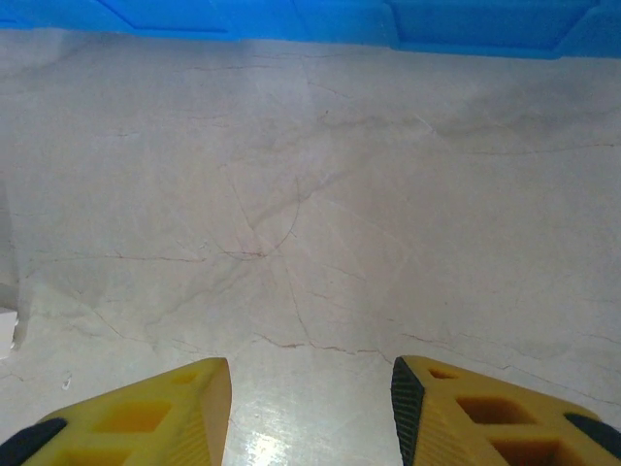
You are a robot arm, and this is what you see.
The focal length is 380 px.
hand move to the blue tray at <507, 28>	right 7.9cm, up 8.0cm, forward 10.4cm
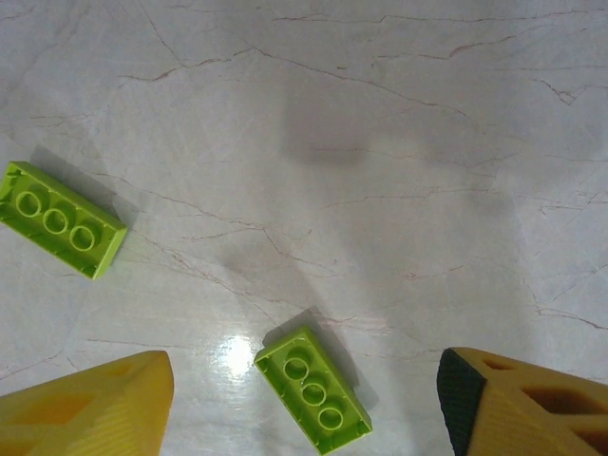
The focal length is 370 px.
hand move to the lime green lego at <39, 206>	left 13.3cm, up 0.1cm, forward 10.3cm
